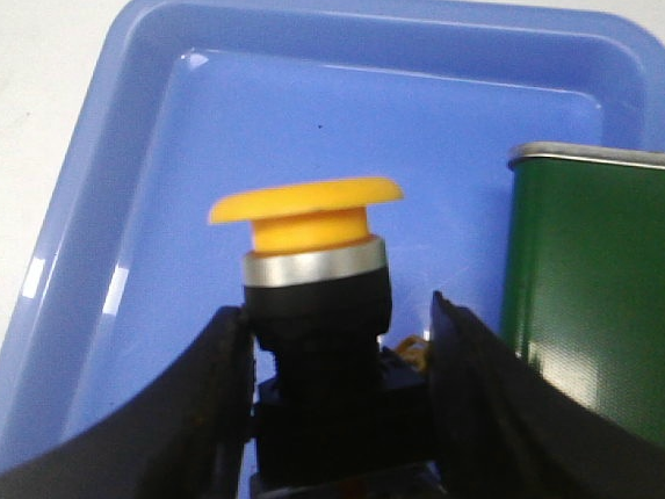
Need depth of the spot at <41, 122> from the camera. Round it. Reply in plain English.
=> Depth: 0.32 metres.
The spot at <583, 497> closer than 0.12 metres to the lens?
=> yes
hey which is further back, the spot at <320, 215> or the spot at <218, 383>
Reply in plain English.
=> That's the spot at <320, 215>.
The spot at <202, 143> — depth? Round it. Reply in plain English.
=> Depth: 0.30 metres.
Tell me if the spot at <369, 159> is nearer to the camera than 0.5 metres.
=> yes
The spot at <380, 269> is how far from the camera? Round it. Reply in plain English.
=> Approximately 0.11 metres.
